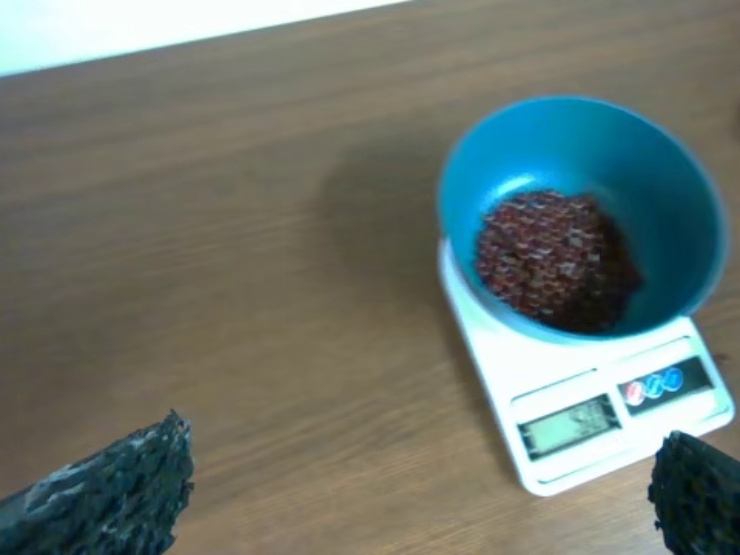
(1) To point the jaws dead-on at the bowl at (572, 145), how much should they move horizontally and vertically in the end effector's frame, in inches?
Solution: 4.0 inches to the right; 0.0 inches up.
(2) Determine whether the display at (555, 432) is within 20 inches of the end-effector fingertips. (yes/no)
Solution: Yes.
(3) How far away from the viewer does the bowl sit, in inches?
Solution: Approximately 14.0 inches.
